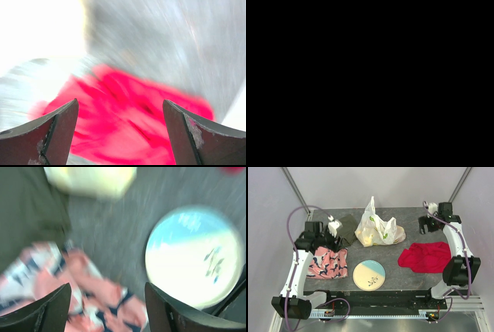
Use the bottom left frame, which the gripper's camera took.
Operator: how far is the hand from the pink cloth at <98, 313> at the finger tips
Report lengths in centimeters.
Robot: 19.9
